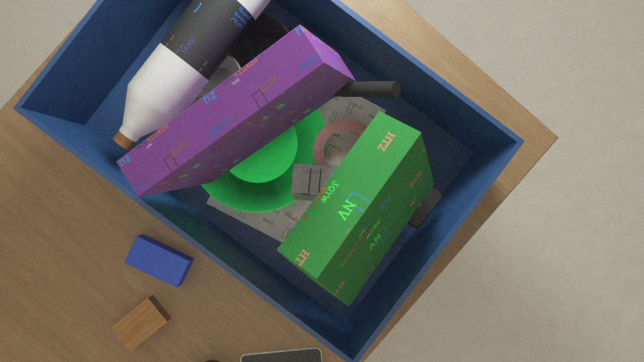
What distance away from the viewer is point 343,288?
734 millimetres

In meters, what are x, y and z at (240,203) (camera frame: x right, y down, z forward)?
(-0.144, 0.040, 0.983)

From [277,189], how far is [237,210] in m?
0.08

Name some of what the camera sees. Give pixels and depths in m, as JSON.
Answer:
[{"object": "bottle", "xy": [184, 64], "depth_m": 0.797}, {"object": "box", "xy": [238, 115], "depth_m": 0.632}, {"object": "block", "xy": [141, 323], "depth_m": 0.968}]

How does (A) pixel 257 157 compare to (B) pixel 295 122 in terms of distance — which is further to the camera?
(A) pixel 257 157

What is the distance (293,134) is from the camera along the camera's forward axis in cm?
99.8

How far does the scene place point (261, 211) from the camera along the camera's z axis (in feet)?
3.22

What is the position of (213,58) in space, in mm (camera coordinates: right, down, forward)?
(-159, -179, 815)

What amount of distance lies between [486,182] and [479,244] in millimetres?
1048

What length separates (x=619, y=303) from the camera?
178.2 centimetres

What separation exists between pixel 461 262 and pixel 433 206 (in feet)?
3.18

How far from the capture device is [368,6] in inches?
39.80

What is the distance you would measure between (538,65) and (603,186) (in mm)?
441

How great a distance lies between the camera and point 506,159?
0.79m

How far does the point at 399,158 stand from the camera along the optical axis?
681 millimetres

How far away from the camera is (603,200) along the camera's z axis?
178.7cm

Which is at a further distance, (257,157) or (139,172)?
(257,157)

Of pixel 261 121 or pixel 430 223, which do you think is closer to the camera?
pixel 261 121
